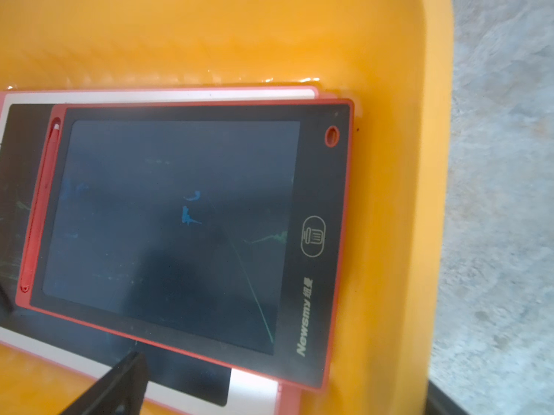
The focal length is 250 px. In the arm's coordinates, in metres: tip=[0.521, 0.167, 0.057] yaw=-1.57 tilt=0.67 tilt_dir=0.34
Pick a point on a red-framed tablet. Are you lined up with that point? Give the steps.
Red-framed tablet: at (186, 219)
Going straight down, the gripper lands at: (287, 342)
Error right in the image ≈ -0.058 m
Error up in the image ≈ 0.061 m
Image right, in the arm's axes = (cos(yaw), sin(yaw)) = (cos(-1.57), sin(-1.57)) = (0.001, -1.000)
Image up, in the arm's axes = (-sin(yaw), cos(yaw)) = (1.000, 0.001)
Move = error right · image right + error up · image up = -0.058 · (0.001, -1.000) + 0.061 · (1.000, 0.001) = (0.061, 0.058) m
New position = tip + move = (0.521, 0.167) + (0.061, 0.058) = (0.582, 0.225) m
Length of the move = √(0.061² + 0.058²) = 0.084 m
Lined up (within 0.02 m)? 0.084 ≥ 0.02, so no
